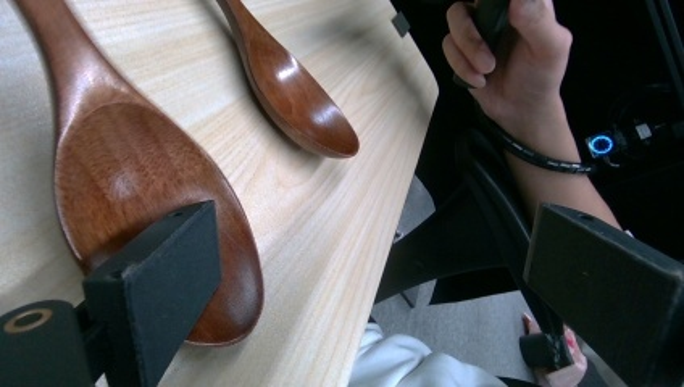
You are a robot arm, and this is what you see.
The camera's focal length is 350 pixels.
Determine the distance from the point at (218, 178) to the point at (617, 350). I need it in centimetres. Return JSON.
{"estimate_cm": 9.8}
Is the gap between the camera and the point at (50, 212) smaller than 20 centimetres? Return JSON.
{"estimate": true}
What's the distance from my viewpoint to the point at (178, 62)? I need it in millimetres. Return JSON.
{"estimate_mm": 124}
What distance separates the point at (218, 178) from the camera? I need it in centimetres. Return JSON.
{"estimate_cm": 9.2}
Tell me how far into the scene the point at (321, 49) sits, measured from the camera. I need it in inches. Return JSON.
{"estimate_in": 8.4}
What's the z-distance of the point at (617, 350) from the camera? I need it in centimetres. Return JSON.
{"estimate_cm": 7.1}
